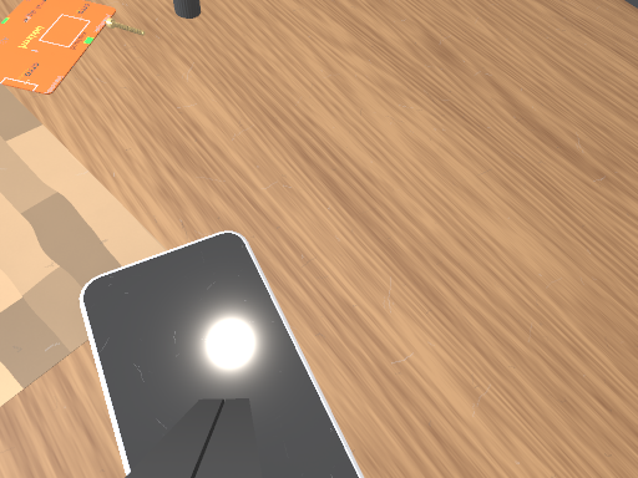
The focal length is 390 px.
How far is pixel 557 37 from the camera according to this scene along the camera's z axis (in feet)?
1.047

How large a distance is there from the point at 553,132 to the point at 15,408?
0.321 meters

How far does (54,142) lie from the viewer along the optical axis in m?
0.202

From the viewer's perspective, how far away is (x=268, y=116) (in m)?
0.232

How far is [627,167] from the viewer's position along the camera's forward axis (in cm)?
25.4

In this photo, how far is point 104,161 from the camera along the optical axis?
201mm

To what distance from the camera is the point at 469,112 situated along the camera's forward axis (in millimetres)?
259

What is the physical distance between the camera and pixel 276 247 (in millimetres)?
191

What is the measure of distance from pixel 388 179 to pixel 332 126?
0.048 m

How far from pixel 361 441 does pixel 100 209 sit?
0.513 ft

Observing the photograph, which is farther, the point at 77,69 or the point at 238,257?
the point at 77,69

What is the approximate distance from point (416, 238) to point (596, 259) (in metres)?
0.101

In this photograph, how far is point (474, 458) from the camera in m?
0.157

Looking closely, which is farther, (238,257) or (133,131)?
(133,131)

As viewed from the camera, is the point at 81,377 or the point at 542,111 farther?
the point at 542,111

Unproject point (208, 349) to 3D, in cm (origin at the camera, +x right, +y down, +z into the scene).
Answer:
(-4.4, 4.4, 15.5)

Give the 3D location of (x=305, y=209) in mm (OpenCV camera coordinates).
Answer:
(-7, -15, 204)
